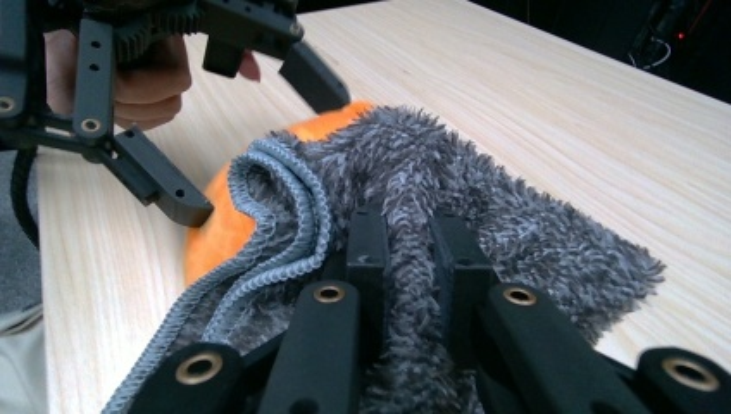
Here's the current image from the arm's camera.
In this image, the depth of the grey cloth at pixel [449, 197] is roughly 0.094 metres.
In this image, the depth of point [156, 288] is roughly 0.207 metres.
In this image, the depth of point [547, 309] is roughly 0.064 metres.
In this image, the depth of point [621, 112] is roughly 0.371 metres.
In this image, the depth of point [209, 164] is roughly 0.289 metres.
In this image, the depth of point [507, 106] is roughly 0.370 metres.
